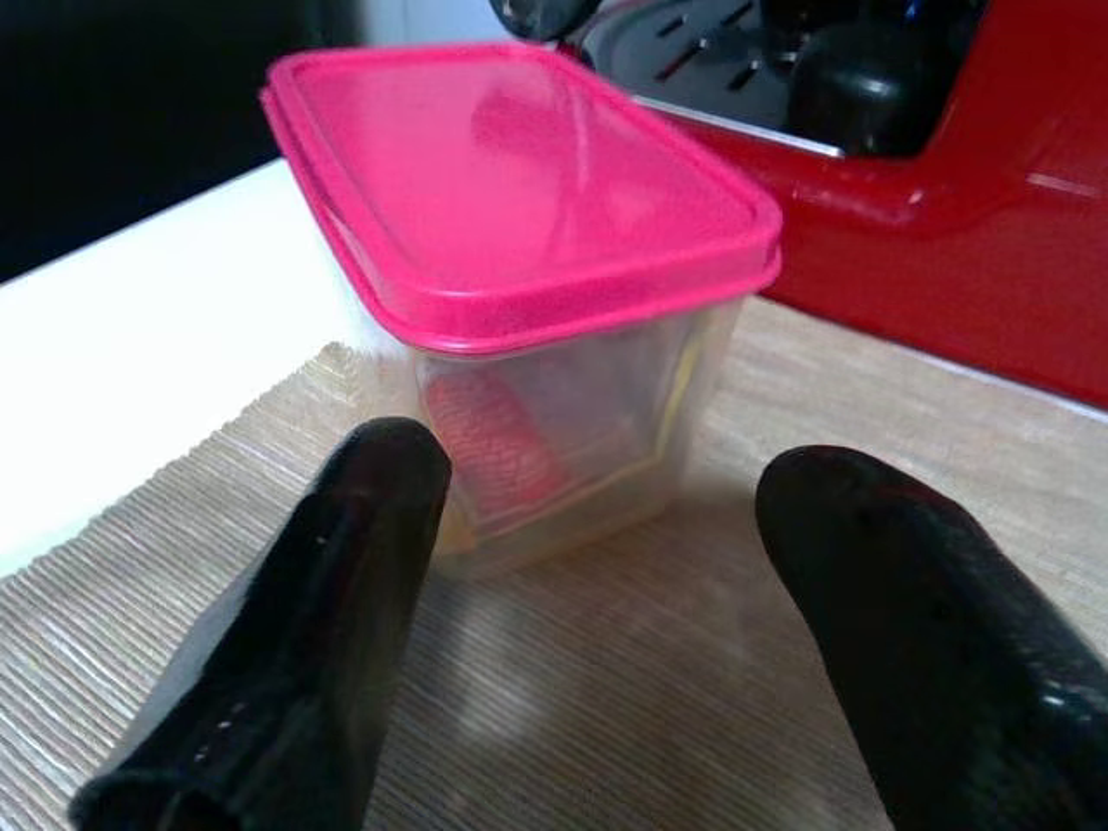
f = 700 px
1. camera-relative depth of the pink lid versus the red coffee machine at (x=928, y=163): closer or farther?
closer
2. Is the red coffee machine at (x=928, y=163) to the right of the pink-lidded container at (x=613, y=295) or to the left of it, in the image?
right
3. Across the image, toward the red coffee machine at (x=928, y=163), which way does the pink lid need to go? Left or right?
right
